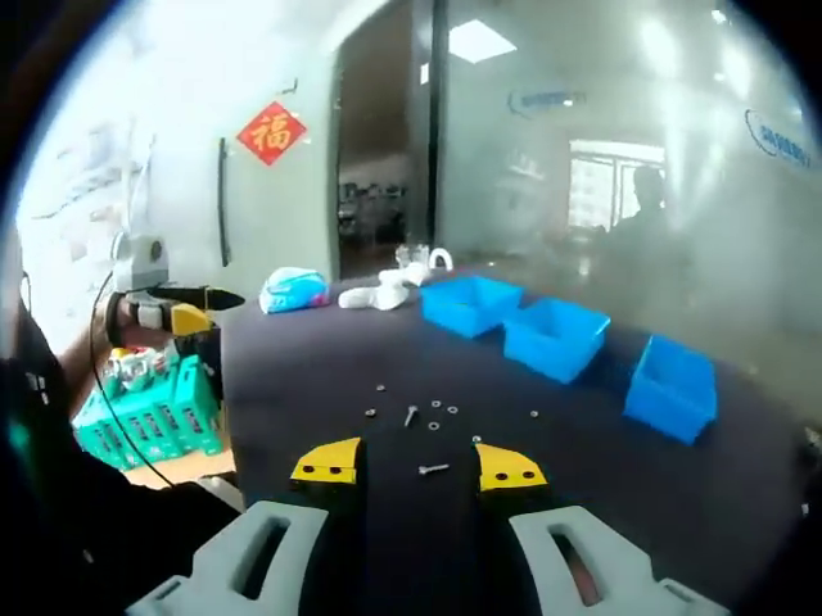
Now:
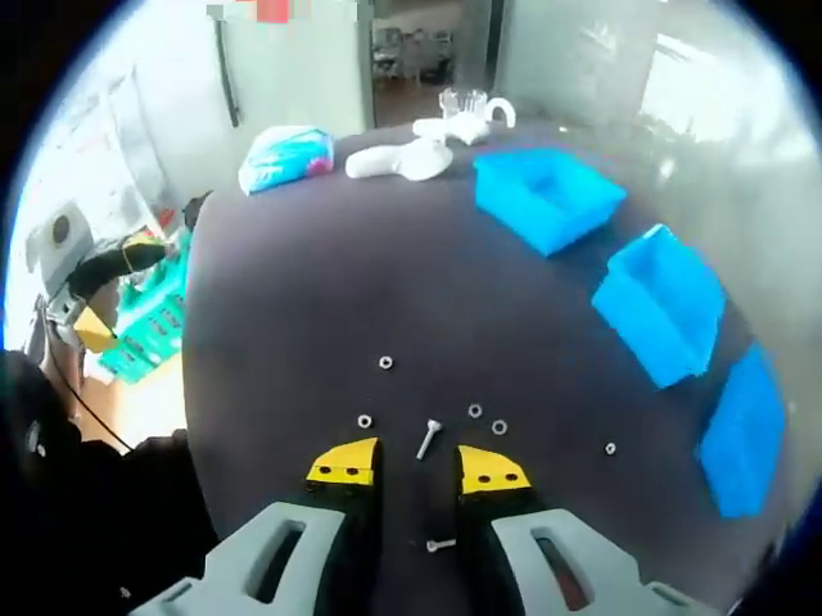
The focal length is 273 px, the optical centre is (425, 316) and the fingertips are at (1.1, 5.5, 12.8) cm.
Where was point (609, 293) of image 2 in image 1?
[511, 341]
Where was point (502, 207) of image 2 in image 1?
[440, 315]
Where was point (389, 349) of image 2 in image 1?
[372, 404]
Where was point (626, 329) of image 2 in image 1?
[530, 359]
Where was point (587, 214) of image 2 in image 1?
[495, 306]
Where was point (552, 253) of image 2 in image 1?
[476, 335]
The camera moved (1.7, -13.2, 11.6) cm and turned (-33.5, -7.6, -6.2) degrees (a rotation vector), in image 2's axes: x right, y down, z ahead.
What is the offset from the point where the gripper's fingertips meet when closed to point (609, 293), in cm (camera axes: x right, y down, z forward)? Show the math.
Match in image 1: (511, 341)
Lens distortion: large, but it has little effect on this depth
Without the rotation = (511, 341) rotated by (33.5, 7.6, 6.2) degrees = (573, 180)
Disparity in y = 180 − 293 = -113 px
Pixels from centre = 180 − 316 = -136 px
Depth = (focal length × move down − pixels from centre × move ahead) ÷ disparity = (273 × (-13.2) − (-136) × 11.6) ÷ (-113) = (-3603.6 − (-1577.6)) ÷ (-113) = -2026 ÷ (-113) = 17.9 cm
Right of the camera ≈ 14.5 cm
Down from the camera ≈ -1.9 cm
Offset = (right, down, depth) − fingertips = (14.5, -1.9, 17.9) − (1.1, 5.5, 12.8) = (13.4, -7.4, 5.1) cm
Between the fingers? no
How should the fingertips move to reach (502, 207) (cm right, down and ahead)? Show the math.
Match in image 1: (440, 315)
Lens distortion: too large to triangulate
Depth ≈ 25.6 cm
Right of the camera ≈ 8.0 cm
Down from the camera ≈ -11.3 cm
Offset = (right, down, depth) − fingertips = (8.0, -11.3, 25.6) − (1.1, 5.5, 12.8) = (6.9, -16.8, 12.8) cm
Between the fingers? no
